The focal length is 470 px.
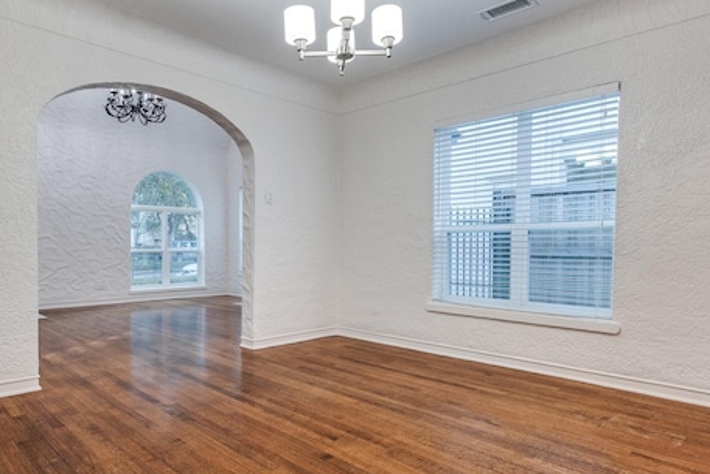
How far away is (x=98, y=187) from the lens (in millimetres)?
8113

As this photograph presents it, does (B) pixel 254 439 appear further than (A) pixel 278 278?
No

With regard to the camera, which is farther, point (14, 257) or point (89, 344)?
point (89, 344)

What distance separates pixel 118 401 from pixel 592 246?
147 inches

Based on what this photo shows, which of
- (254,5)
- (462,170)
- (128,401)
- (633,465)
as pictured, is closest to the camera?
(633,465)

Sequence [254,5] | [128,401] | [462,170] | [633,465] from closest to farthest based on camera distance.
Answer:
[633,465]
[128,401]
[254,5]
[462,170]

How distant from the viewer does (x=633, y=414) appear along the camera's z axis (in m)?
3.11

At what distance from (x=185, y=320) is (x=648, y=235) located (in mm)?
5446

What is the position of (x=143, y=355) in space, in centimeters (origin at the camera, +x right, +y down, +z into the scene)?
(-206, 115, 438)

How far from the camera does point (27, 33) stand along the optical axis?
3248 millimetres

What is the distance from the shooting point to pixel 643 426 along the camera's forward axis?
2896 millimetres

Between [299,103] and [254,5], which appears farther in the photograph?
[299,103]

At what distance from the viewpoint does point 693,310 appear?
341 cm

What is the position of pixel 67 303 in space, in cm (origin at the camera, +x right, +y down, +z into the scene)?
(-493, 115, 764)

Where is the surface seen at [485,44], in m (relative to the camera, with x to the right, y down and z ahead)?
(1.16, -1.72, 4.46)

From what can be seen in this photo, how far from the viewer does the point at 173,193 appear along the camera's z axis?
929 centimetres

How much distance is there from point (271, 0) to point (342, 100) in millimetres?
2113

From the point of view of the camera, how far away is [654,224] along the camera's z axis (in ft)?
11.7

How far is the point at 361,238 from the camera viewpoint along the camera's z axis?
17.8 ft

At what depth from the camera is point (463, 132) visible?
15.3 ft

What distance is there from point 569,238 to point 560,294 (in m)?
0.47

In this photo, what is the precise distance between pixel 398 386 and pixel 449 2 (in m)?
2.93

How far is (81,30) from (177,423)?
299 cm
